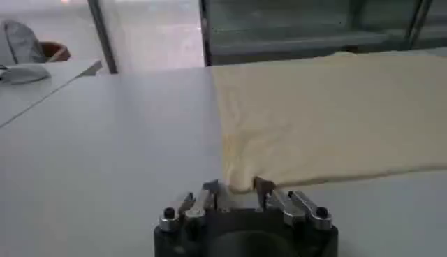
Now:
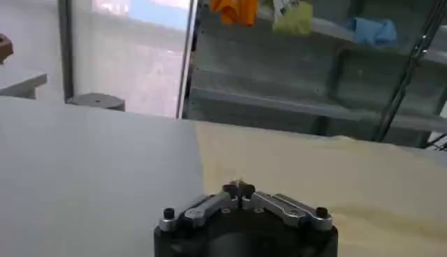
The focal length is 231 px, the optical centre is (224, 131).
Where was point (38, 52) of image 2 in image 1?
[85, 52]
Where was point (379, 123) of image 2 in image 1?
[406, 38]
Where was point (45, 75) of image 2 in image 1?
[99, 61]
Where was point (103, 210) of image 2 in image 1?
[155, 116]
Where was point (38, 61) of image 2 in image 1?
[87, 59]
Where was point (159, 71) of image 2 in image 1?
[184, 43]
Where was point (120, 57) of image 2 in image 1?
[148, 39]
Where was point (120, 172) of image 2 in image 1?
[161, 101]
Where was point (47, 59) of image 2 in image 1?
[93, 56]
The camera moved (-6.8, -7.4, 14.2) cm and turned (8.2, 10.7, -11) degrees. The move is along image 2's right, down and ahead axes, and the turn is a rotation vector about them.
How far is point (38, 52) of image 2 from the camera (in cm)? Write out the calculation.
In image 1: (85, 52)
Lens distortion: small
Corrected for the turn = (85, 52) rotated by (-8.2, -10.7, 11) degrees = (45, 48)
Disparity in x = 45 - 38 = 7 px, too small to triangulate
Depth ≈ 137.7 cm
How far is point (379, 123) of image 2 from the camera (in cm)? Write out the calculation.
In image 1: (406, 38)
Lens distortion: small
Corrected for the turn = (406, 38) rotated by (-8.2, -10.7, 11) degrees = (349, 110)
Disparity in x = 349 - 379 = -30 px
Pixels from centre = 349 - 224 = 125 px
Depth = (focal length · move right - pixels from centre · move ahead) / disparity = (231 · (-6.8) - 125 · 14.2) / (-30) = (-1570.8 - 1775) / (-30) = -3345.8 / (-30) = 111.5 cm
